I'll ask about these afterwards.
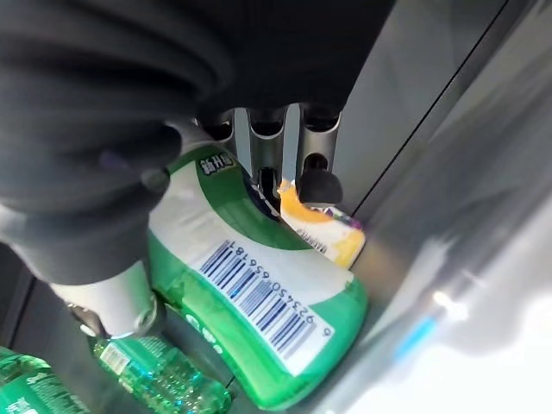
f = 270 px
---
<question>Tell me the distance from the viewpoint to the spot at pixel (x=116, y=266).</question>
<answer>Approx. 2.8 inches.</answer>
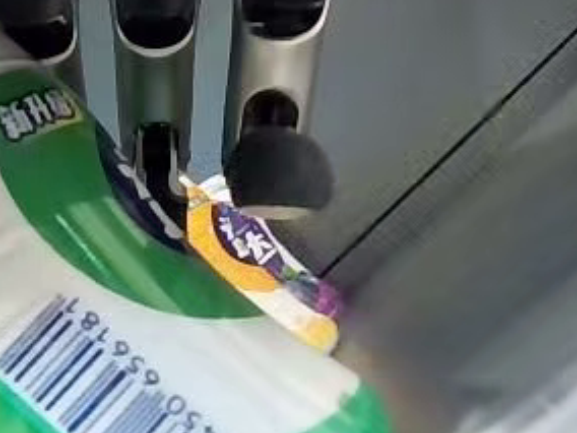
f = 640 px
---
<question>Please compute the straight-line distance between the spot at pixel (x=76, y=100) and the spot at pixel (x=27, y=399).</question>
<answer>Approx. 1.9 inches.</answer>
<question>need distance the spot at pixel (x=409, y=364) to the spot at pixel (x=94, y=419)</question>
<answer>Approx. 3.8 inches.</answer>
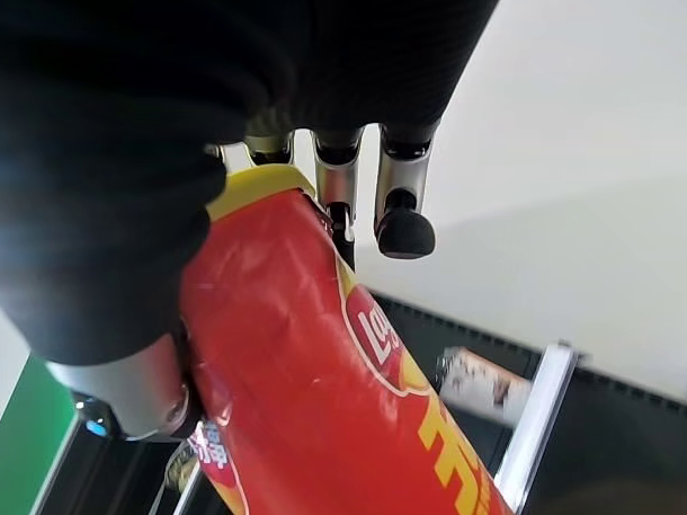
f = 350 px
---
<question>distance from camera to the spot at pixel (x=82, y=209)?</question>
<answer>Approx. 1.9 inches.</answer>
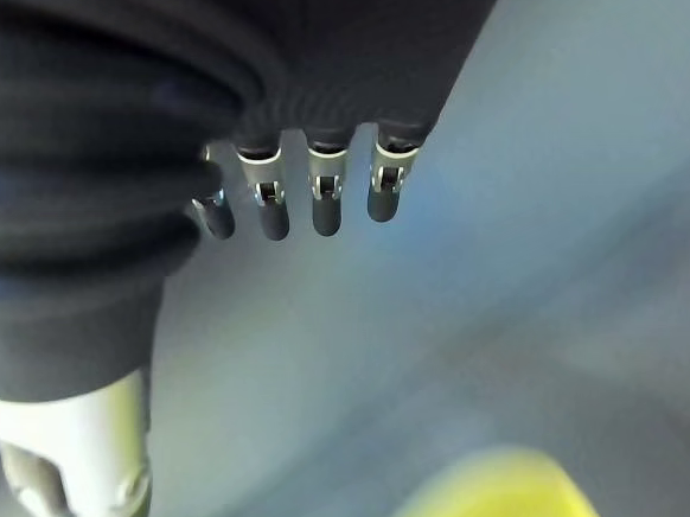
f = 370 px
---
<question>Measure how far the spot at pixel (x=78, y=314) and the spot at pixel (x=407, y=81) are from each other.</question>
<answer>Approx. 2.8 inches.</answer>
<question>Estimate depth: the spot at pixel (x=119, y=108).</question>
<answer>Approx. 1.8 inches.</answer>
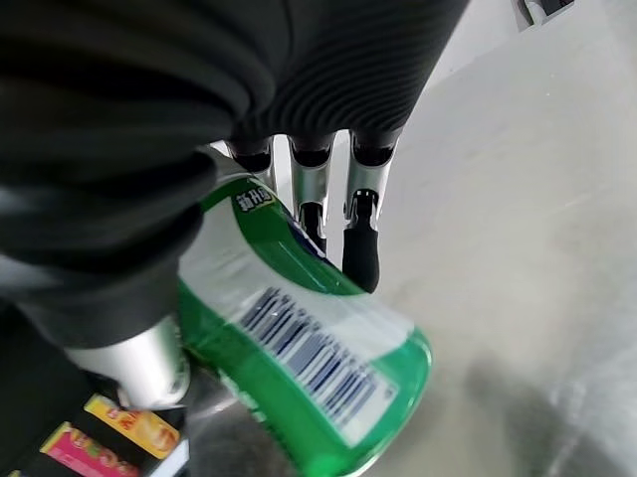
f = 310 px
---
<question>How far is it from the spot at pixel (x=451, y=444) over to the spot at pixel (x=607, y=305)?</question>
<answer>Approx. 3.4 inches.</answer>
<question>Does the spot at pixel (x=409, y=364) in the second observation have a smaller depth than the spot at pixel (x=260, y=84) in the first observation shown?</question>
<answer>No.</answer>
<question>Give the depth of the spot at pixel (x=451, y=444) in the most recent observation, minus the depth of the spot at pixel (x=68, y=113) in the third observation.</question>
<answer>3.5 inches.</answer>
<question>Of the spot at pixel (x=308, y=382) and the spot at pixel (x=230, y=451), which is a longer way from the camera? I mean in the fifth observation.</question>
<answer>The spot at pixel (x=230, y=451).</answer>
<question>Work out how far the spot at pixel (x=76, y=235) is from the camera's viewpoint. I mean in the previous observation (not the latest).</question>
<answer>Approx. 2.0 inches.</answer>
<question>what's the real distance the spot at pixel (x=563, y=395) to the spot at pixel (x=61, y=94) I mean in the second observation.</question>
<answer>Approx. 3.0 inches.</answer>
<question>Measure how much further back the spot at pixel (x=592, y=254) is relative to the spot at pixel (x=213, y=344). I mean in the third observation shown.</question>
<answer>Approx. 23.1 inches.</answer>
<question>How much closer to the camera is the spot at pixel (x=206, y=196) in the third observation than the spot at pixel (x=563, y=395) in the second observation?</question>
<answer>0.8 inches.</answer>
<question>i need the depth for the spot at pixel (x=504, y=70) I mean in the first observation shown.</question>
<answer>Approx. 6.8 inches.</answer>
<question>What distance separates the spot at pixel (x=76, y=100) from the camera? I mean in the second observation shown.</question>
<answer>Approx. 3.8 inches.</answer>
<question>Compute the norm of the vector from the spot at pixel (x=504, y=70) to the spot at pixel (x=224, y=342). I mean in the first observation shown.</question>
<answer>Approx. 9.1 inches.</answer>
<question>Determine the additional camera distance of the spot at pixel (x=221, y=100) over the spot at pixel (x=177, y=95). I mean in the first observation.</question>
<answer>Approx. 0.8 inches.</answer>
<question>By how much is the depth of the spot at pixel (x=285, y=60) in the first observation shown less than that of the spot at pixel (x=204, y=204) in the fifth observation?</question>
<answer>1.3 inches.</answer>
